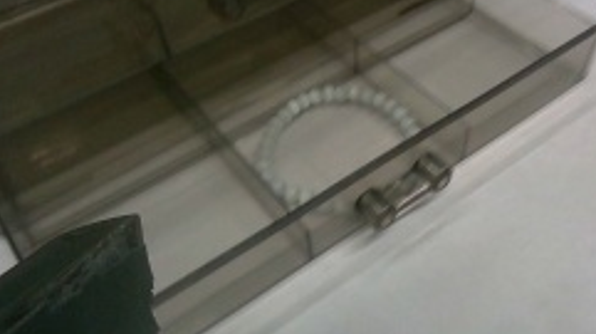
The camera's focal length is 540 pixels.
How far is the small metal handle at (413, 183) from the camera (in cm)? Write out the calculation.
True size ≈ 3.3 cm
Opposite edges: (365, 217), (443, 163)
Size in the image = sqrt((443 - 365)^2 + (217 - 163)^2) = 95 px
Depth = focal length * true size / size in the image = 540 * 3.3 / 95 = 18.8 cm
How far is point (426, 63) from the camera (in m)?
0.244
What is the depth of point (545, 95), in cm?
21.9
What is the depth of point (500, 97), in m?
0.192
